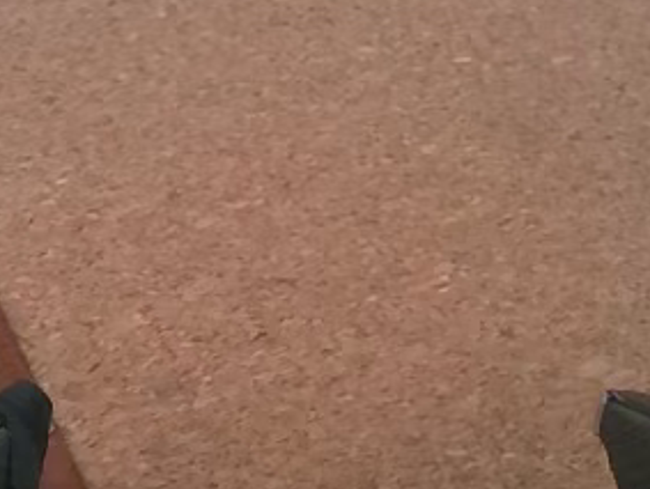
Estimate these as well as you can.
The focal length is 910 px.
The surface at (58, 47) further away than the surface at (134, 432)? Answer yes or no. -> Yes.
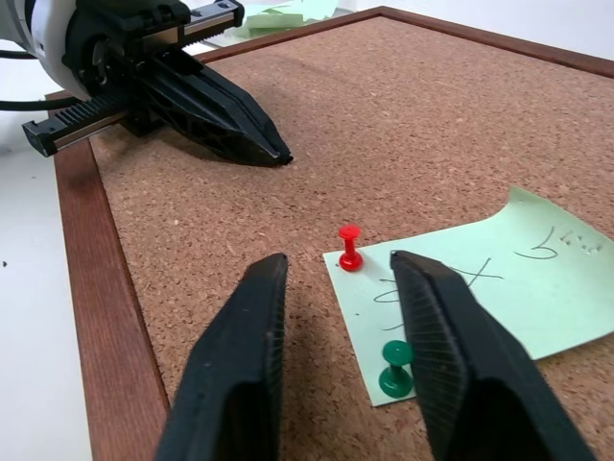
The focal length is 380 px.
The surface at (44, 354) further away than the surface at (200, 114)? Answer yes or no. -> No.
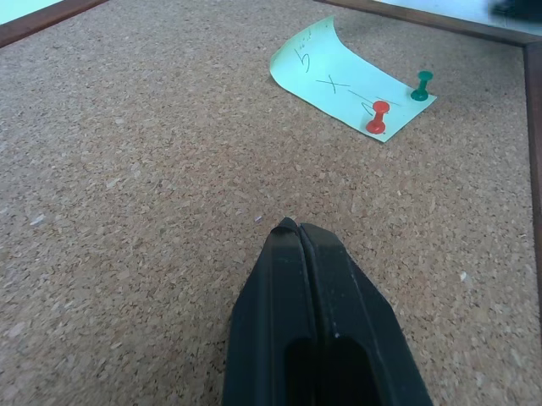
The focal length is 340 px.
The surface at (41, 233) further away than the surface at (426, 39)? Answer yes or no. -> No.
